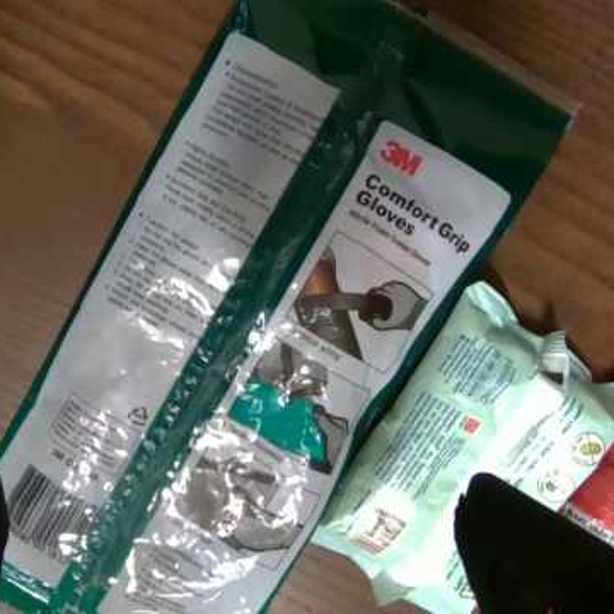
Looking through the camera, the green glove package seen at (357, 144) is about 21 centimetres away.
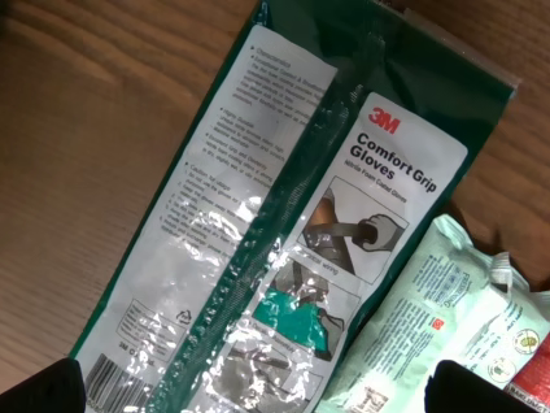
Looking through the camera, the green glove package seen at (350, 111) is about 21 centimetres away.
